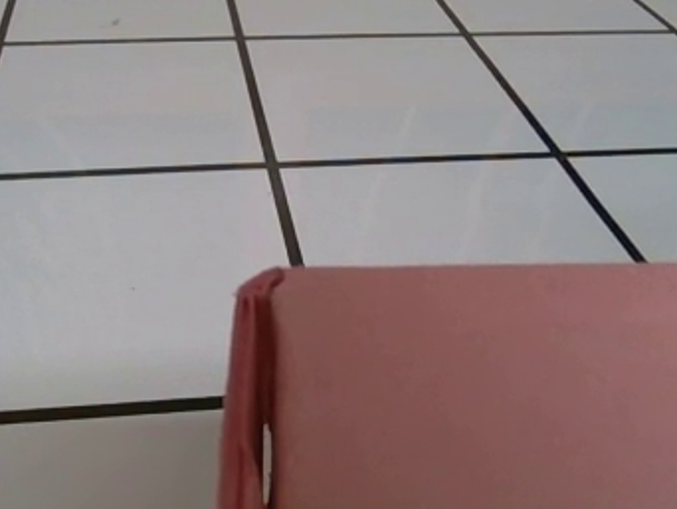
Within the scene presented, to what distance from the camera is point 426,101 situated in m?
0.304

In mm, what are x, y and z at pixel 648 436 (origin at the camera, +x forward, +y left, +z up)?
(80, -31, -18)

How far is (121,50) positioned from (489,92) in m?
0.148

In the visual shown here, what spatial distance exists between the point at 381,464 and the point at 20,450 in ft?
0.376

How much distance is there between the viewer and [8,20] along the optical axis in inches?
13.05

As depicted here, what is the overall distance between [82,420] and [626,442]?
0.411 feet

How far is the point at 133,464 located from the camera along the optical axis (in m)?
0.161

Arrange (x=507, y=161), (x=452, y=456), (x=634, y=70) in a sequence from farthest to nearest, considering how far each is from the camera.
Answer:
(x=634, y=70)
(x=507, y=161)
(x=452, y=456)

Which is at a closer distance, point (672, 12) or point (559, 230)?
point (559, 230)

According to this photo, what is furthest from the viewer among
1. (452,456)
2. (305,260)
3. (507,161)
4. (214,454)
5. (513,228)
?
(507,161)

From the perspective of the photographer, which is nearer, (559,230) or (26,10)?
(559,230)

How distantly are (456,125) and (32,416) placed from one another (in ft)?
0.604

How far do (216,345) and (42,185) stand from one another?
0.293ft

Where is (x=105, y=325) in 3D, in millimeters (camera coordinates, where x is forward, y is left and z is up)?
(193, 59, -18)

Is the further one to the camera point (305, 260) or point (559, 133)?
point (559, 133)

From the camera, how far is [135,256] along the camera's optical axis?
21.6 centimetres

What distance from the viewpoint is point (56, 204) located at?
0.231m

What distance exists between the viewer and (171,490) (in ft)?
0.517

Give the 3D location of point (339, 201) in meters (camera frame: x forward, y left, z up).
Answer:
(0.246, 0.000, 0.016)

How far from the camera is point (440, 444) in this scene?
0.254 feet

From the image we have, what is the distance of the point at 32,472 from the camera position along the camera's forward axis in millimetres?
157

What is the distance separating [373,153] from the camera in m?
0.270

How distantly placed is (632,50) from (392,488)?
32.8 cm
